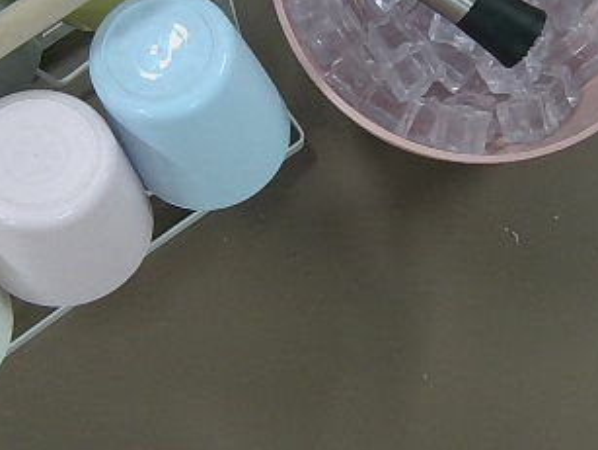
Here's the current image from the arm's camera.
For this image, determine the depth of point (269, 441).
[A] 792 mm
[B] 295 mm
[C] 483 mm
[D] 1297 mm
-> C
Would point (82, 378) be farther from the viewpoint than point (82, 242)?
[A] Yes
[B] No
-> A
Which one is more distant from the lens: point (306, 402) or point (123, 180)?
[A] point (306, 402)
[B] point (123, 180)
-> A
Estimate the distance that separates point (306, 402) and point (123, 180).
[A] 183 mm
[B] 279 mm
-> A
